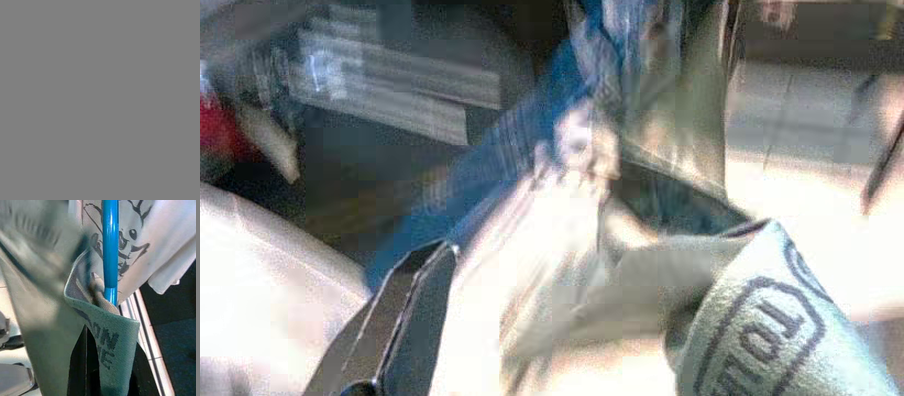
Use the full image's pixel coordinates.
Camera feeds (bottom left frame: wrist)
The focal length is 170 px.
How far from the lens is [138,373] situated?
0.06m

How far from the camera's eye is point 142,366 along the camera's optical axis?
2.50 inches

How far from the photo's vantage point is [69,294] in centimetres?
9.4

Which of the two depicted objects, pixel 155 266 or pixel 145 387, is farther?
pixel 155 266

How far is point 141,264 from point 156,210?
6.10 inches

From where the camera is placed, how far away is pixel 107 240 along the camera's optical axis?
0.257 feet

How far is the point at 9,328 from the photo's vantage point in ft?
1.91

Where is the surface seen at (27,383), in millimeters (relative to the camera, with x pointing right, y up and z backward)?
(-198, -241, -454)

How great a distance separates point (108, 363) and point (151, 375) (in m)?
0.02

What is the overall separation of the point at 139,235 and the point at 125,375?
1.330 ft

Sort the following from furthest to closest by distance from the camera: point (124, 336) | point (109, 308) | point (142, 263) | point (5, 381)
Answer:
point (142, 263), point (5, 381), point (109, 308), point (124, 336)

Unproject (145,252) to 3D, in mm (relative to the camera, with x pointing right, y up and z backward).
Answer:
(122, 119, -431)

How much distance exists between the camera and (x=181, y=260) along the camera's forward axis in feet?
1.22

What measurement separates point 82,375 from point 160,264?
40.6cm

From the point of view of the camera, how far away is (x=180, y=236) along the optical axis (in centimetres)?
34.6

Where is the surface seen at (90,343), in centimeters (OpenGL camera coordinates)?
(-0.4, -2.0, -7.0)

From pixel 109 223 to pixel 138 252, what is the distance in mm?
387

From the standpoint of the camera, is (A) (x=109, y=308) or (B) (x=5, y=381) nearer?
(A) (x=109, y=308)

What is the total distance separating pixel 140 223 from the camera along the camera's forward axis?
0.39 meters

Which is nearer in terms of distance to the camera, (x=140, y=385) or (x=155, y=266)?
(x=140, y=385)

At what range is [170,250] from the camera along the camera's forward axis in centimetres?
37.9

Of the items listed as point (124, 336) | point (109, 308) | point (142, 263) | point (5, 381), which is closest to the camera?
point (124, 336)
